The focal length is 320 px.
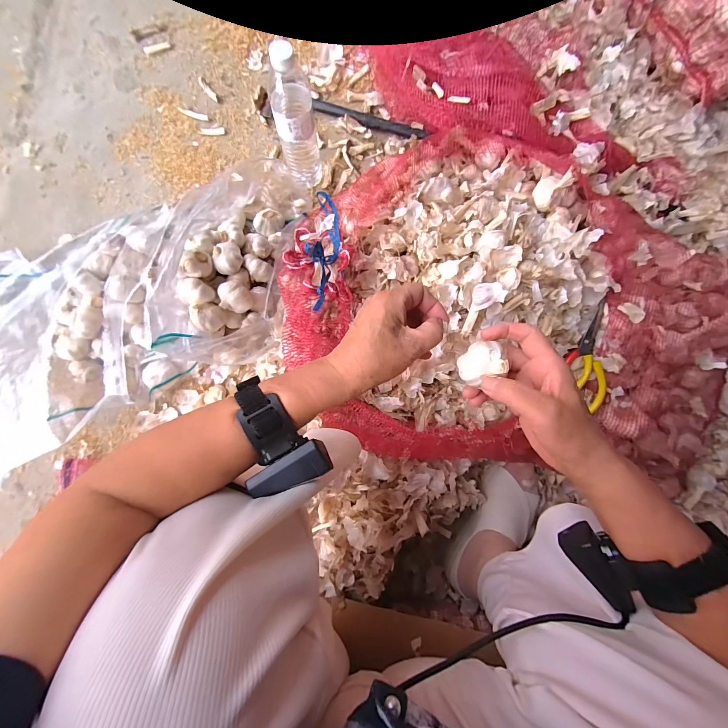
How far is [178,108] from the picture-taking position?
0.63 m

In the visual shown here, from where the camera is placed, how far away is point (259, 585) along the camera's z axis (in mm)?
178

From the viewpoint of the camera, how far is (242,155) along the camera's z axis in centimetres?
62.7

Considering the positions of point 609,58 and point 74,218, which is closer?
point 609,58

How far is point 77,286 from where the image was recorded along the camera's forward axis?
20.99 inches

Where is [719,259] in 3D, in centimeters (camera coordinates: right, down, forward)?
(59.6, -17.5, 53.6)

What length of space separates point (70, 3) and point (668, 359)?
1.31 meters

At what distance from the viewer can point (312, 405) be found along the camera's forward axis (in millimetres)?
269

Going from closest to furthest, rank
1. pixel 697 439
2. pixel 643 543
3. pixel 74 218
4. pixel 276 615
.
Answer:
pixel 276 615, pixel 643 543, pixel 697 439, pixel 74 218

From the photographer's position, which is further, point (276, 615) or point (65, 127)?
point (65, 127)

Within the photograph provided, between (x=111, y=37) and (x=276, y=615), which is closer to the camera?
(x=276, y=615)

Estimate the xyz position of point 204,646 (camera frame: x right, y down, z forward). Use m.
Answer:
(-0.071, 0.126, 0.143)

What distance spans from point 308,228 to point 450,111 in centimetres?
30.9

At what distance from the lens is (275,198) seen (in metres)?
0.58

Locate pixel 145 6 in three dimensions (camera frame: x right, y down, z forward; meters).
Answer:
(-0.442, -0.723, 0.646)

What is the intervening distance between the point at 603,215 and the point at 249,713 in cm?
64.3

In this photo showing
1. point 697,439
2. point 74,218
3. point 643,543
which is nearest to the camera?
point 643,543

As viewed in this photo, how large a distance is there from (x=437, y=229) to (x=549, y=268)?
0.18m

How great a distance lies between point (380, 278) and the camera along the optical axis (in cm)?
56.0

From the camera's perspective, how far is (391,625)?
452 mm

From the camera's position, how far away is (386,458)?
0.49 meters

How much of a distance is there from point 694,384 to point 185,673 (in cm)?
75.3

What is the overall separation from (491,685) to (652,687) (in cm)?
12.8
